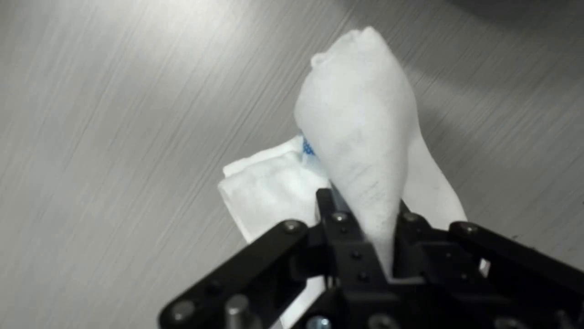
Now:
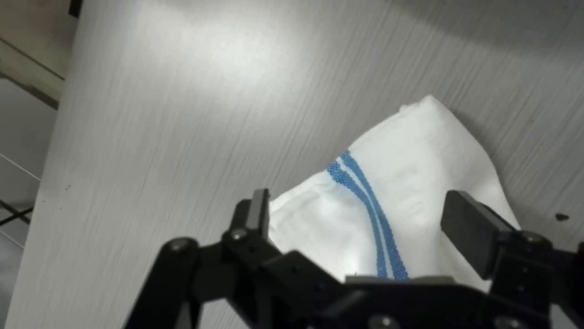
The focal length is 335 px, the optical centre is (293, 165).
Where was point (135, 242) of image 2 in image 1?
[60, 205]
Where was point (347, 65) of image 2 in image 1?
[303, 63]
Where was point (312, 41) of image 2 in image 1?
[272, 34]
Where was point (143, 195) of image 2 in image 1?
[74, 158]
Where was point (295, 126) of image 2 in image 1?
[246, 112]
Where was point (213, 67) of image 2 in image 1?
[167, 38]
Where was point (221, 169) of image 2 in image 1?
[166, 142]
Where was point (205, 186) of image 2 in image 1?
[147, 156]
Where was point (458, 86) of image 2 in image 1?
hidden
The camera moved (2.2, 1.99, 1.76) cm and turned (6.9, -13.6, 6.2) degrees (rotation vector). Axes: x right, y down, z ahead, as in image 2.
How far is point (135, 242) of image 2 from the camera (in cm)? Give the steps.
Same point in image 1: (60, 205)
Lens distortion: small
With the camera's turn undone = (60, 205) rotated by (-6.9, 13.6, -6.2) degrees = (166, 258)
Disparity in x = 166 - 135 = 31 px
Pixels from centre = 166 - 293 = -127 px
Depth = (focal length · move right - pixels from centre · move ahead) / disparity = (335 · 2.2 - (-127) · 1.76) / 31 = (737 - (-223.52)) / 31 = 960.52 / 31 = 31.0 cm
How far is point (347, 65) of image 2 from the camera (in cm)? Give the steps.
Same point in image 1: (303, 63)
Lens distortion: small
With the camera's turn undone = (303, 63) rotated by (-6.9, 13.6, -6.2) degrees = (374, 99)
Disparity in y = 99 - 65 = 34 px
Pixels from centre = 99 - 165 = -66 px
Depth = (focal length · move down - pixels from centre · move ahead) / disparity = (335 · 1.99 - (-66) · 1.76) / 34 = (666.65 - (-116.16)) / 34 = 782.81 / 34 = 23.0 cm
